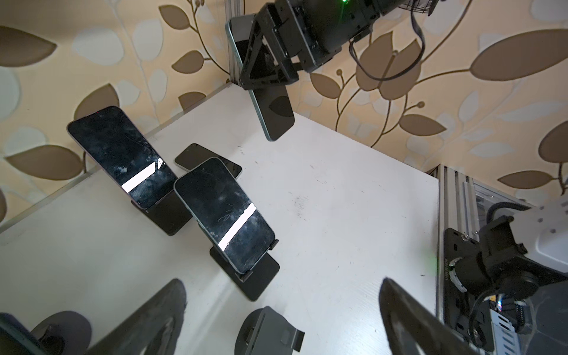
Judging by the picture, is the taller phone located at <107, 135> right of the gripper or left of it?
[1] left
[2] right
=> [1]
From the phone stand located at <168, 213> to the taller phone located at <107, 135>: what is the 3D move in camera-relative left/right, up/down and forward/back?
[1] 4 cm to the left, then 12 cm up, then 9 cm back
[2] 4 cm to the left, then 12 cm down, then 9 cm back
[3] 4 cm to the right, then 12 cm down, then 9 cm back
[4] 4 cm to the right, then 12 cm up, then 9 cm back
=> [1]
